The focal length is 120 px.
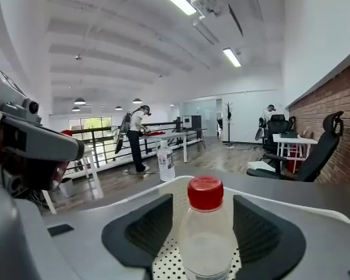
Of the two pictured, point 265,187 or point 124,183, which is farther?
point 124,183

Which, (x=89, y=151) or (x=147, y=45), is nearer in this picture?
(x=89, y=151)

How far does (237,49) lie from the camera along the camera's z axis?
260.4 centimetres

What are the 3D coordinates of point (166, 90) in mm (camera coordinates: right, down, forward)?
(-512, -2641, 6338)

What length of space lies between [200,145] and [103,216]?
4.894 m

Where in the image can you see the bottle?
[204,246]

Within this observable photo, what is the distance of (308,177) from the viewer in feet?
1.540

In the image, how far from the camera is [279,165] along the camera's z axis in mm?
975

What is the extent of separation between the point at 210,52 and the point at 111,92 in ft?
18.278

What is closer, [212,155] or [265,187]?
[265,187]

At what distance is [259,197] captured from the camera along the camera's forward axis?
0.179 meters

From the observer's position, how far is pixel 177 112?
18.653 ft

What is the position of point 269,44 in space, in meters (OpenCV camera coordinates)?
(2.428, -2.647, 2.093)

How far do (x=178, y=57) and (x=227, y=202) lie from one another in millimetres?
5264

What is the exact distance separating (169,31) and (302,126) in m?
3.902

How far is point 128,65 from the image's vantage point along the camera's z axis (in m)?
4.367

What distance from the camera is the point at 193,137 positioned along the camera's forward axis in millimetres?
5699

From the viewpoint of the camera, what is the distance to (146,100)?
7166 millimetres
